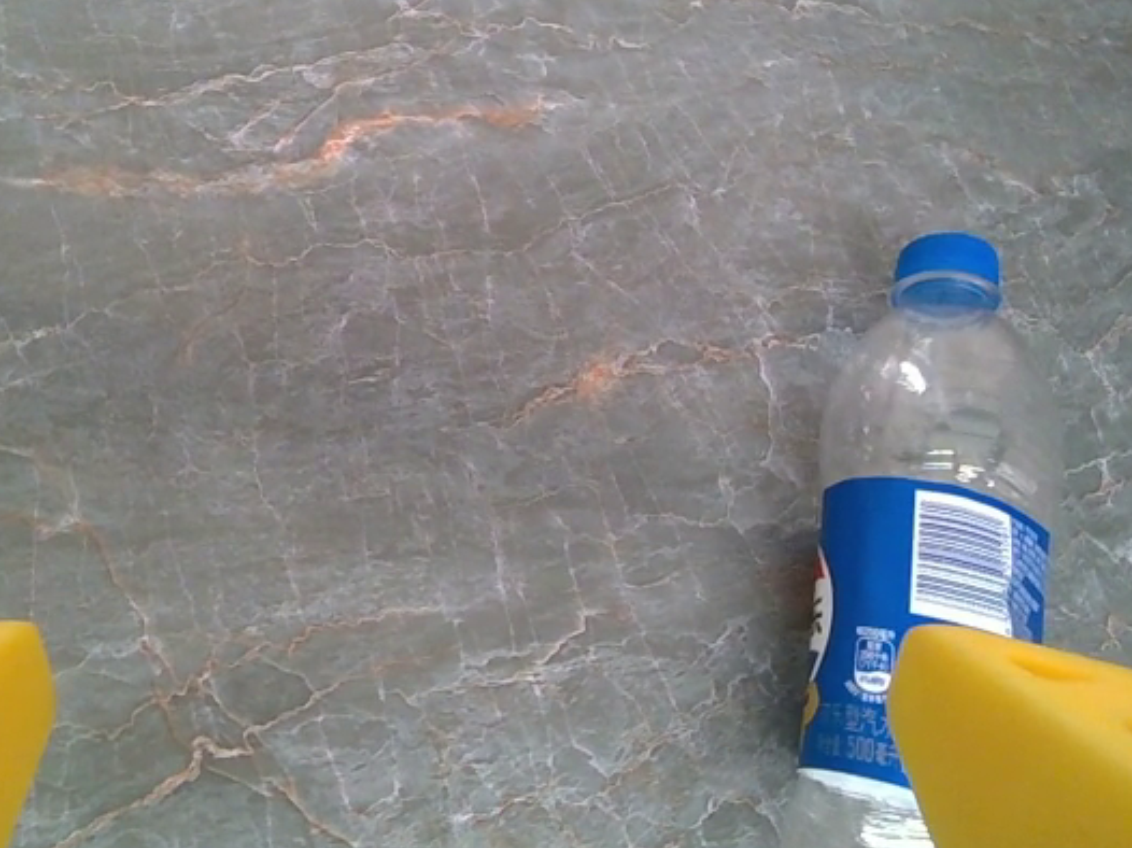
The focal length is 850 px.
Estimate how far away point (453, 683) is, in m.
0.224
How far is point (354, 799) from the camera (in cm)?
20.8
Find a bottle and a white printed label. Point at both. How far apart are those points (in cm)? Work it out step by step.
Bottle: pixel (939, 442), depth ≈ 23.4 cm
White printed label: pixel (965, 554), depth ≈ 21.5 cm
Gap in the image plane ≈ 2.7 cm
Depth gap = 23.4 - 21.5 = 1.9 cm
Total distance = √(gap in the image plane² + depth gap²) = √(2.7² + 1.9²) = 3.3 cm
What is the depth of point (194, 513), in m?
0.224
